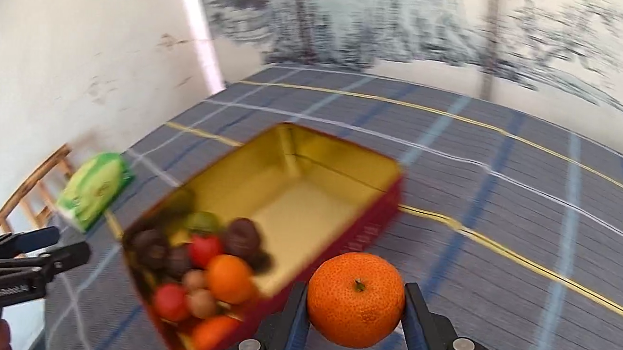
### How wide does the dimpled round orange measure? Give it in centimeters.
Width-wise, the dimpled round orange comes in at 3.5 centimetres.

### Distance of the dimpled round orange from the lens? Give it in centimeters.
The dimpled round orange has a depth from the camera of 9.9 centimetres.

